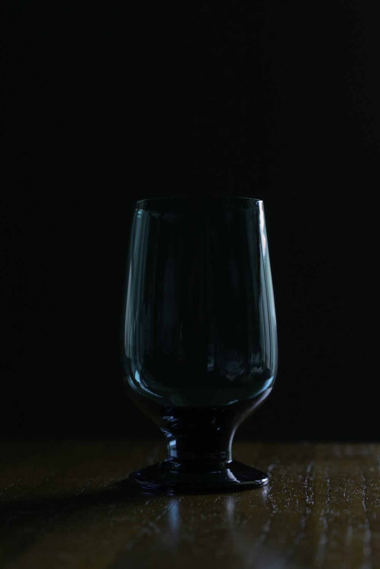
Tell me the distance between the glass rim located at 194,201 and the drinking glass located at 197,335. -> 64 mm
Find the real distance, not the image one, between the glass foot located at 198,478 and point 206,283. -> 93 mm
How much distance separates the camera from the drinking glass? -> 482 mm
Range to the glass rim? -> 491 mm
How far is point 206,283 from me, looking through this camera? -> 487 mm
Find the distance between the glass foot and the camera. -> 494 mm
